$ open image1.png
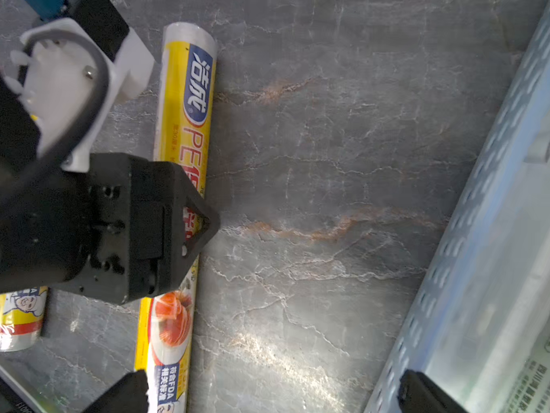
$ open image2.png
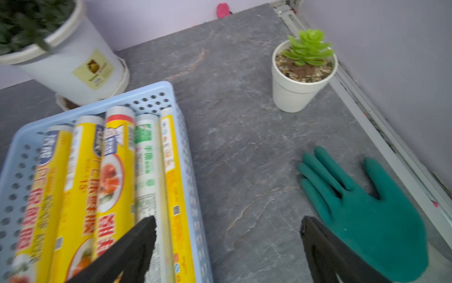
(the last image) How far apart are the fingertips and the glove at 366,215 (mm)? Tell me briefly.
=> The fingertips are 221 millimeters from the glove at 366,215.
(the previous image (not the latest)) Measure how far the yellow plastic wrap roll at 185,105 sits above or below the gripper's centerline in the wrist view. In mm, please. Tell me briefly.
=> 80 millimeters up in the wrist view.
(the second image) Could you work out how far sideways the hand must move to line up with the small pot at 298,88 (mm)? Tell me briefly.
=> 104 millimeters right, approximately.
